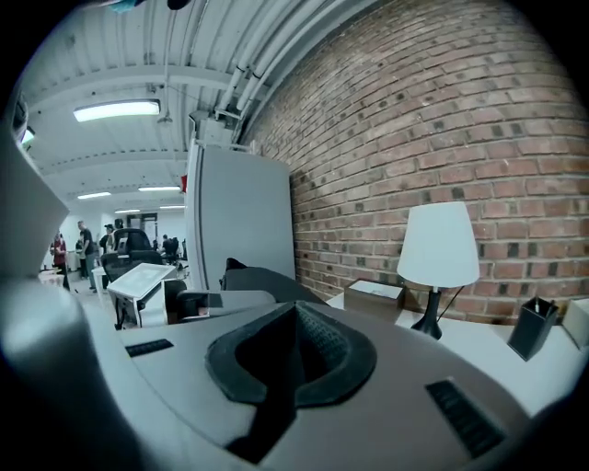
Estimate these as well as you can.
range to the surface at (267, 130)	118.0cm
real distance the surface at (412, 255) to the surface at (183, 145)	353.4cm
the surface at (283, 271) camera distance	79.1cm
